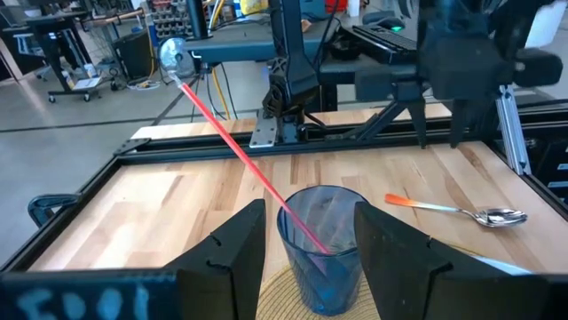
If this photo were printed as a transparency, would the metal spoon @ (x=493, y=218) appear on the left or right when viewed face-down?
Answer: left
Which side edge of the image is the blue cup @ (x=322, y=204) not nearer to than the metal spoon @ (x=493, y=218), left or right?
Answer: right
